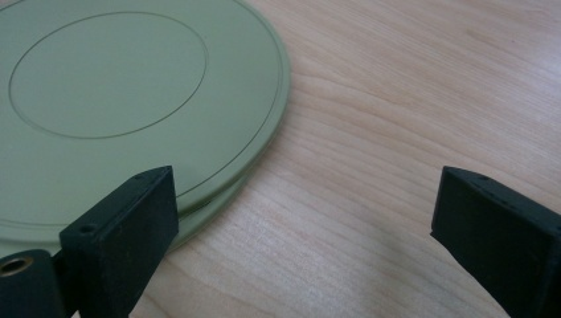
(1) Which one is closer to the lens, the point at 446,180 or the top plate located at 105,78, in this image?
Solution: Of the point at 446,180 and the top plate located at 105,78, the shallower in depth is the point at 446,180.
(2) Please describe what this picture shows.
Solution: Round, flat green objects resembling plates or lids lie on a light wood-grain surface, with the two dark jaws of a gripper visible at the lower edges.
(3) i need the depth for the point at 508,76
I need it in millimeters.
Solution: Relative to the camera, the point at 508,76 sits at a depth of 170 mm.
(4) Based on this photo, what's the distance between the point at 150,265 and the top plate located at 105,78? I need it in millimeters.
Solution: From the point at 150,265 to the top plate located at 105,78 it is 85 mm.
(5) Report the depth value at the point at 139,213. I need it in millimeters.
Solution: The camera's distance to the point at 139,213 comes out to 67 mm.
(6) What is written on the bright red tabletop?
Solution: The tabletop is light wood-grain, with no visible writing.
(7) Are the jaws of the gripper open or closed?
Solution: They are open.
